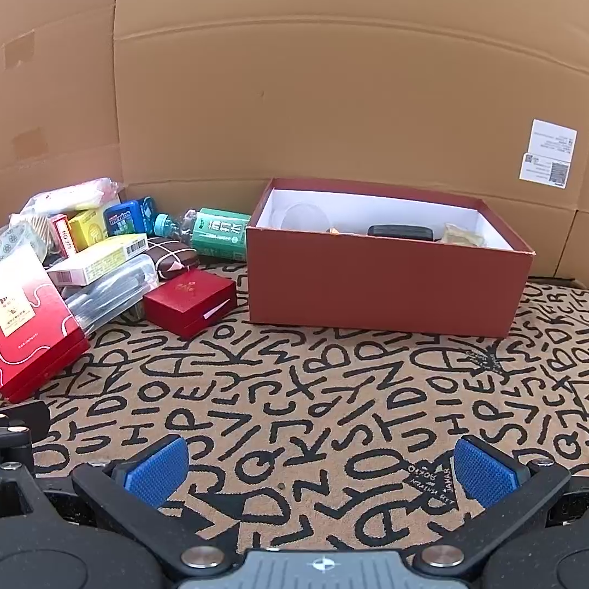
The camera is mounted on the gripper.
the dark red box near <186, 305> how wide
[centimeters] Tell me briefly.
=> Approximately 9.6 centimetres.
distance from camera to the dark red box near <186, 305>, in centimeters? Tell me briefly.
=> Maybe 39.8 centimetres.
